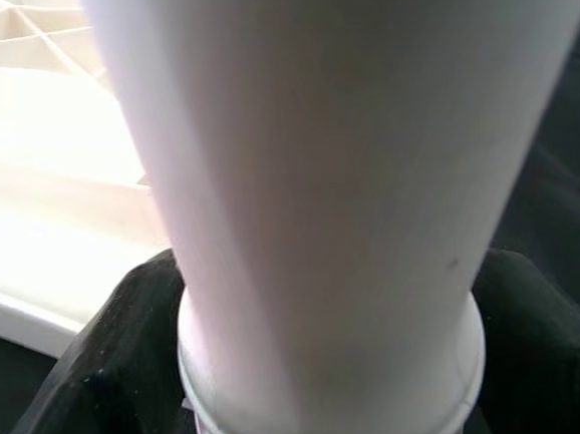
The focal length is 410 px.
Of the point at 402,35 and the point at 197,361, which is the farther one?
the point at 197,361

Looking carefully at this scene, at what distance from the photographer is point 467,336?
6.1cm

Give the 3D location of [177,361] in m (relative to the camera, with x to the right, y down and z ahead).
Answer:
(-0.019, 0.024, 0.068)

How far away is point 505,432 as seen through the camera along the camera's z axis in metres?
0.066

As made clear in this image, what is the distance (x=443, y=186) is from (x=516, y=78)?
0.014 metres

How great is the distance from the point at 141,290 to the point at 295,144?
0.038m

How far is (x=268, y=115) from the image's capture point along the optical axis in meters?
0.045

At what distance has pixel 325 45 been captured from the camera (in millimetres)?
41

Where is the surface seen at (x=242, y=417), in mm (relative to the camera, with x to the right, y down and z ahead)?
(-7, 29, 58)

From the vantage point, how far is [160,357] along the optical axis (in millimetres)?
63

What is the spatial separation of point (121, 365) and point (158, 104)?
35 millimetres

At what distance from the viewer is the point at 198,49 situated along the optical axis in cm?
4.4

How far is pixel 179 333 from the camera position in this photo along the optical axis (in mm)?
66

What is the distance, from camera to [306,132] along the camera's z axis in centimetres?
4.5

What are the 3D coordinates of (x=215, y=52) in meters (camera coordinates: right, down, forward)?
(-0.008, -0.018, 0.044)

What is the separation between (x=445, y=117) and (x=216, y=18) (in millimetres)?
26

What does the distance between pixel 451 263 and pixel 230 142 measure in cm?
3.3

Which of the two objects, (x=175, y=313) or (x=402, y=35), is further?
(x=175, y=313)

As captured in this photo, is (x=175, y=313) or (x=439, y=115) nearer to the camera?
(x=439, y=115)

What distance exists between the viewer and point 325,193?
4.8 centimetres
